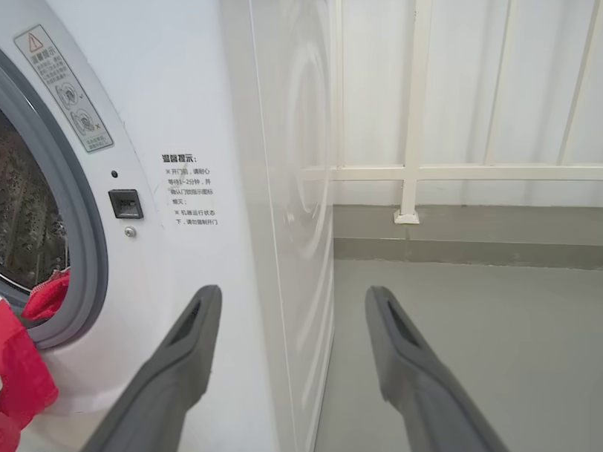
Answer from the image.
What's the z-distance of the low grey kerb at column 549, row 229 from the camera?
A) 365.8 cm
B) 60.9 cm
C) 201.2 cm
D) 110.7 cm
D)
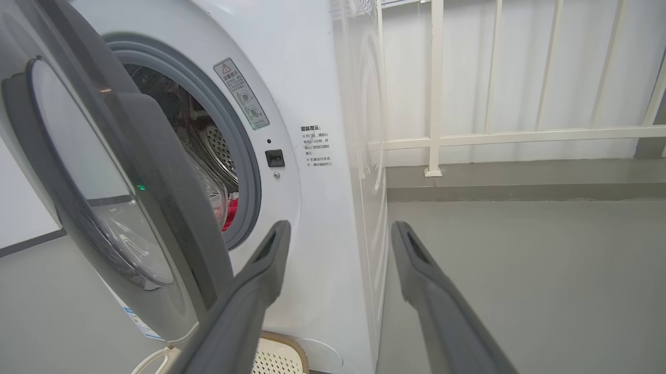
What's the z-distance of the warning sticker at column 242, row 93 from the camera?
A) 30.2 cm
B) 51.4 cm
A)
